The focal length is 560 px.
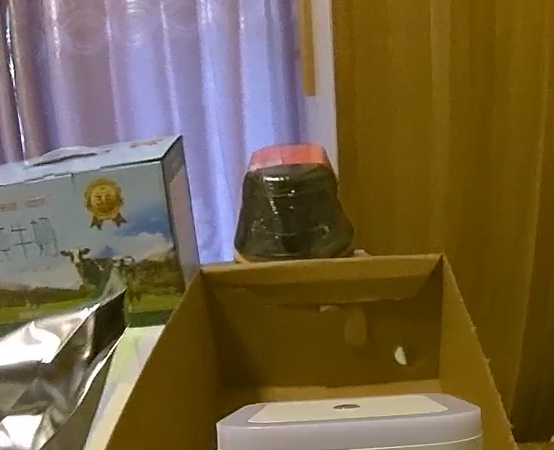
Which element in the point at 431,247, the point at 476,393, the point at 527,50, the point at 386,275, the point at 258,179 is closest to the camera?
the point at 476,393

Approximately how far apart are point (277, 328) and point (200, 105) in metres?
1.129

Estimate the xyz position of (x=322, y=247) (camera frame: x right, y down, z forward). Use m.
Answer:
(0.045, 0.022, 0.565)

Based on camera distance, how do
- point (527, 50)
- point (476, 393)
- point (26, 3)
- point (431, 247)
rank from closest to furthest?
point (476, 393)
point (527, 50)
point (431, 247)
point (26, 3)

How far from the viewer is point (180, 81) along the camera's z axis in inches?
58.71

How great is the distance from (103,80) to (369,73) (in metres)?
1.022

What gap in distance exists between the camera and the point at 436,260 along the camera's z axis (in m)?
0.450

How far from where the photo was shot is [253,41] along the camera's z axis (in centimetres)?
144.2

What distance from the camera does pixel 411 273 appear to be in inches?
17.99

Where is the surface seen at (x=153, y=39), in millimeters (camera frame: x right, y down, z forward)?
(-338, -508, 1458)

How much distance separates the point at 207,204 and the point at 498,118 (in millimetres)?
991

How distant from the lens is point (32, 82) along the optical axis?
4.811ft

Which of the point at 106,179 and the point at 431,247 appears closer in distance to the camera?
the point at 106,179

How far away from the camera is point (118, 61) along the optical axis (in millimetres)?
1496

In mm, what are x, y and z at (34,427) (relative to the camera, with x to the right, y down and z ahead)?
(-77, 59, 157)

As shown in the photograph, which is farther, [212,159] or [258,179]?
[212,159]

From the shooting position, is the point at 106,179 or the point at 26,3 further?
the point at 26,3

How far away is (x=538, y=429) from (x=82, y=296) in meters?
0.841

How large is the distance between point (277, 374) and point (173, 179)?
0.253 m

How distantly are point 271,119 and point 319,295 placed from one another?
1.092 m

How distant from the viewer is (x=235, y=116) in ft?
4.941

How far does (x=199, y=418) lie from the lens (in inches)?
17.05

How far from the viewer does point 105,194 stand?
1.962 feet
